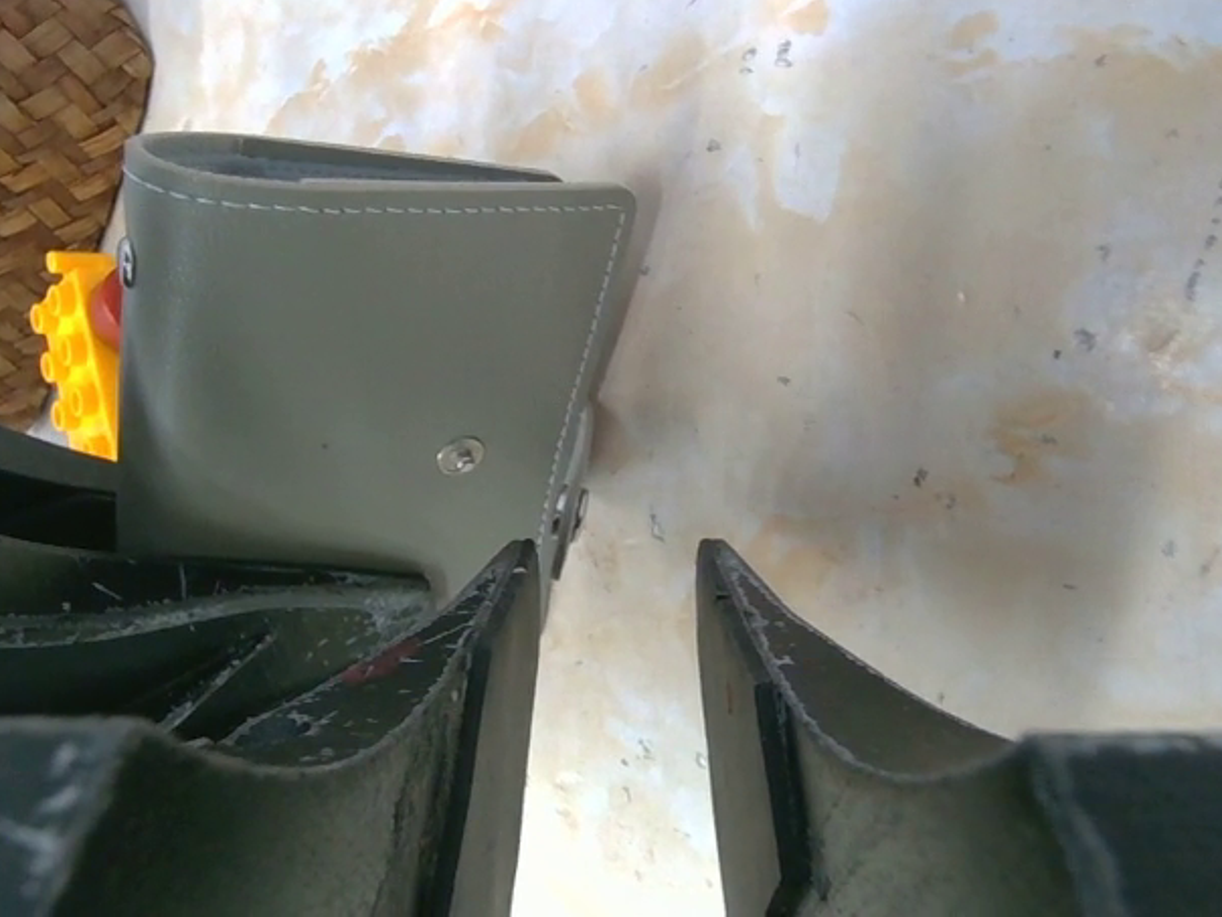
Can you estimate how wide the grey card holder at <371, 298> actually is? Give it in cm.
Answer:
Roughly 8 centimetres.
